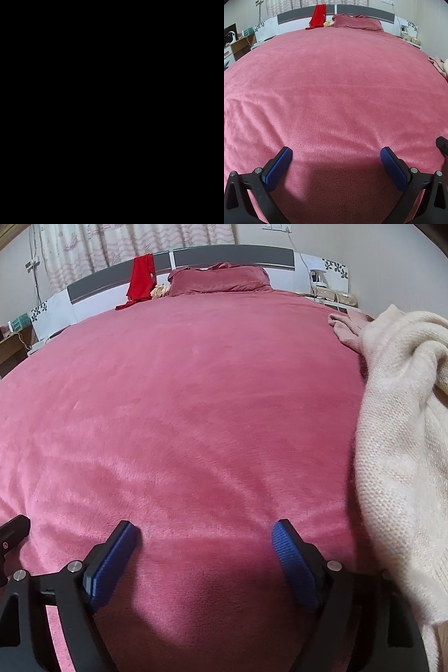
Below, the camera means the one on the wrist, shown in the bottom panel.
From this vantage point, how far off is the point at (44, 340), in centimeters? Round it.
127cm.
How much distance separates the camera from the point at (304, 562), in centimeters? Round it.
7cm.
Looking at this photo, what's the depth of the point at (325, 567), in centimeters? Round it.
7cm.
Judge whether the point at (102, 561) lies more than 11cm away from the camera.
No.
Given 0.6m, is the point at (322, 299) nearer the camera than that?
No.
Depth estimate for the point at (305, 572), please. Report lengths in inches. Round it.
3in.
